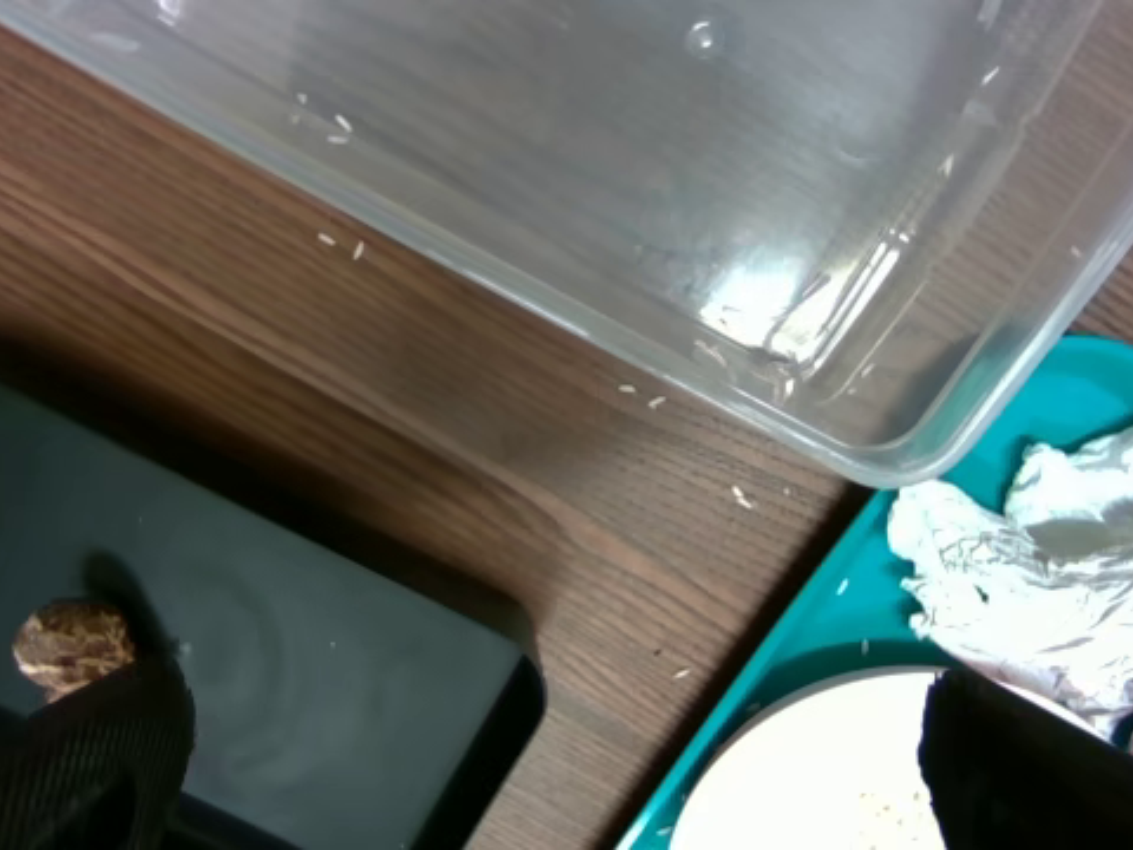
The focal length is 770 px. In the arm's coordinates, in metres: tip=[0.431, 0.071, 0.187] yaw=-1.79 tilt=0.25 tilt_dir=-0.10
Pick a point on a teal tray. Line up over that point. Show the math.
Teal tray: at (1101, 388)
Where the gripper would land: (571, 409)
Gap right in the image ≈ 0.185 m
Gap up in the image ≈ 0.012 m
Image right, in the arm's axes = (cos(yaw), sin(yaw)) = (cos(-1.79), sin(-1.79)) = (-0.217, -0.976)
Image up, in the arm's axes = (-sin(yaw), cos(yaw)) = (0.976, -0.217)
Move = gap right × image right + gap up × image up = 0.185 × (-0.217, -0.976) + 0.012 × (0.976, -0.217) = (-0.028, -0.183) m
Target = tip + move = (0.431, 0.071) + (-0.028, -0.183) = (0.403, -0.112) m
Length of the move = √((-0.028)² + (-0.183)²) = 0.185 m
Lined up to begin with (within 0.02 m)? 0.185 ≥ 0.02, so no
